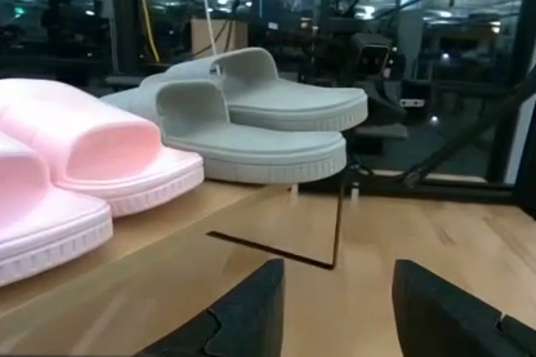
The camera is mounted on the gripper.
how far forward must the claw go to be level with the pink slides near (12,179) around 7.4 cm
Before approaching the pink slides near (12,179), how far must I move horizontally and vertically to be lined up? 13.3 cm left / 0.4 cm up
